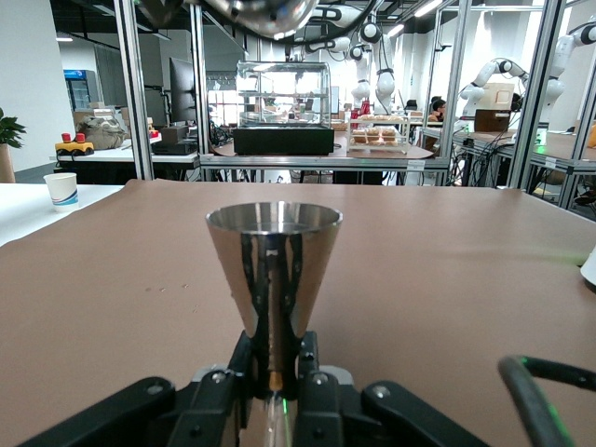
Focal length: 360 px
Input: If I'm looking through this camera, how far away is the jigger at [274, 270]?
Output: Looks like 10.4 cm.
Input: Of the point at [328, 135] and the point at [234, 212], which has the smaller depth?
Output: The point at [234, 212] is the nearer one.
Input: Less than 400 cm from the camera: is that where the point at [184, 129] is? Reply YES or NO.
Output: YES
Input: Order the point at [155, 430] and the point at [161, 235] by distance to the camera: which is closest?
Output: The point at [155, 430] is nearer.
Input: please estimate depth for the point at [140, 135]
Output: Looks like 107.9 cm.
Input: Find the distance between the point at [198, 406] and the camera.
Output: The depth is 9.9 cm.
